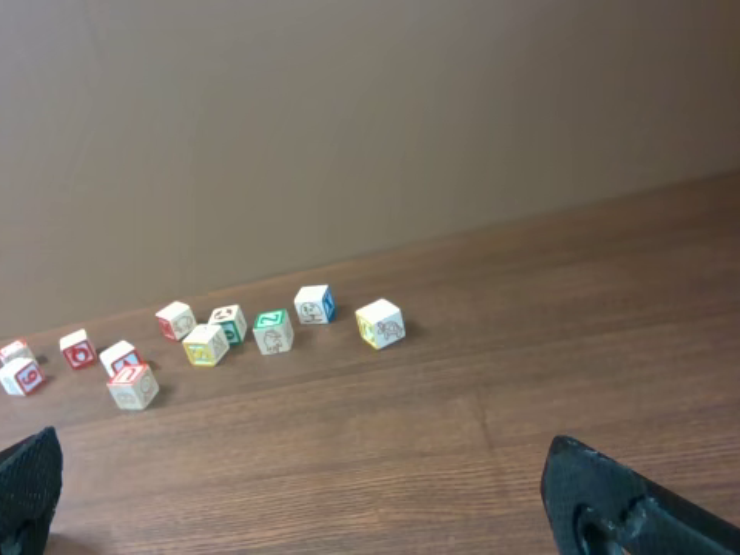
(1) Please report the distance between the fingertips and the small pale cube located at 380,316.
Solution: It's 35 cm.
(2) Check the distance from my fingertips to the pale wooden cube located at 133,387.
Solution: Roughly 39 cm.
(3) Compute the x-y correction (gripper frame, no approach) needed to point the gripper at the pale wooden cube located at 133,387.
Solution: It's 15 cm to the left and 21 cm down in the gripper's frame.
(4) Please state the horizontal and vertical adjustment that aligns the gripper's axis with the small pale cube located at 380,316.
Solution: To line the gripper up with the small pale cube located at 380,316 in its own frame, it should move 7 cm to the right and 14 cm down.
